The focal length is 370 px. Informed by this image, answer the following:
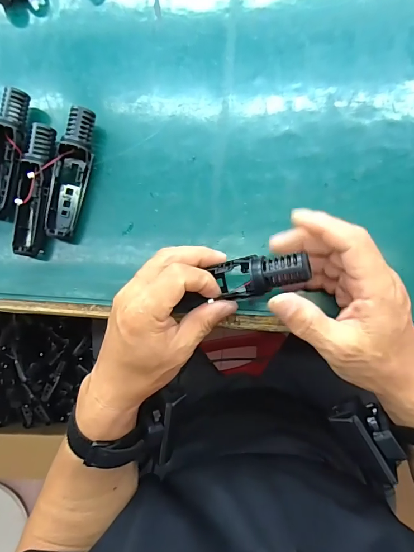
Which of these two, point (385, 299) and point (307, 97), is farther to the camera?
point (307, 97)

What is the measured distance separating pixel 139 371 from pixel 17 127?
263 mm

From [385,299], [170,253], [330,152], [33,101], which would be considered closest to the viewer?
[385,299]

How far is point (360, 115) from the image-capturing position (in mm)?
341

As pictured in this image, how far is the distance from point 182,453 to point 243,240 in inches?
9.12

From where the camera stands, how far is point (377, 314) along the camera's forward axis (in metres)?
0.240

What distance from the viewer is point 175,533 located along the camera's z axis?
0.261m

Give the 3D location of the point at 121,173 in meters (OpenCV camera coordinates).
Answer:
(-0.084, -0.099, 0.365)

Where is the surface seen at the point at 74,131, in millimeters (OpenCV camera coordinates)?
(-123, -132, 344)

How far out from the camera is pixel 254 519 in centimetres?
25.9

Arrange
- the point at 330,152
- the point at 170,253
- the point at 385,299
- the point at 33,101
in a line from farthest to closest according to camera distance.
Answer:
the point at 33,101 > the point at 330,152 > the point at 170,253 > the point at 385,299

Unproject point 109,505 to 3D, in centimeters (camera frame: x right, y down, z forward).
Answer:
(-8.6, 20.3, 31.0)

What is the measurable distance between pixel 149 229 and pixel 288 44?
216mm

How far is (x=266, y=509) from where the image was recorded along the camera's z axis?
26.8 centimetres

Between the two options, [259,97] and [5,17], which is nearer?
[259,97]

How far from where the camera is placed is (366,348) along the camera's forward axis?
0.798 ft

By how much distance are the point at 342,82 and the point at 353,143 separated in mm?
58

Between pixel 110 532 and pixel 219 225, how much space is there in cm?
28.1

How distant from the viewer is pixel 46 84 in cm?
37.9

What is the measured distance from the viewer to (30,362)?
0.838 metres

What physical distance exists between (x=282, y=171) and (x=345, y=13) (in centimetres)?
15.6

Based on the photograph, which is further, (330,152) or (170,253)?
(330,152)

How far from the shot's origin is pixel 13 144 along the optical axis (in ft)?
1.163
